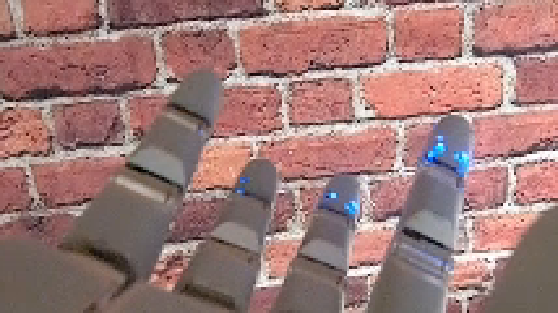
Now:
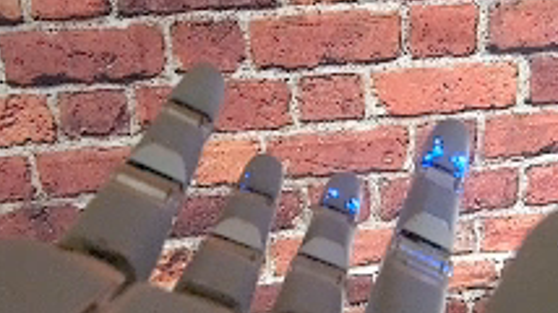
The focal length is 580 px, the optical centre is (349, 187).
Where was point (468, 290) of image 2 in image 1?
[461, 290]
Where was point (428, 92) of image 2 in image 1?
[415, 95]
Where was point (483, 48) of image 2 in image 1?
[469, 50]
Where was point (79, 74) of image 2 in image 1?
[72, 86]
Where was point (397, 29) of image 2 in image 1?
[383, 34]
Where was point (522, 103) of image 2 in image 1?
[508, 103]
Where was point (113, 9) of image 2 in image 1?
[103, 22]
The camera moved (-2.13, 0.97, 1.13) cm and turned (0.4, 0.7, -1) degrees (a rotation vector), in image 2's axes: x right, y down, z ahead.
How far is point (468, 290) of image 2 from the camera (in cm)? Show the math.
Same point in image 1: (461, 290)
Lens distortion: small, but non-square pixels can throw off triangulation
Estimated depth: about 85.9 cm
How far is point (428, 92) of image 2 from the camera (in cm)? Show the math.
Same point in image 1: (415, 95)
Lens distortion: small, but non-square pixels can throw off triangulation
Estimated depth: about 72.7 cm
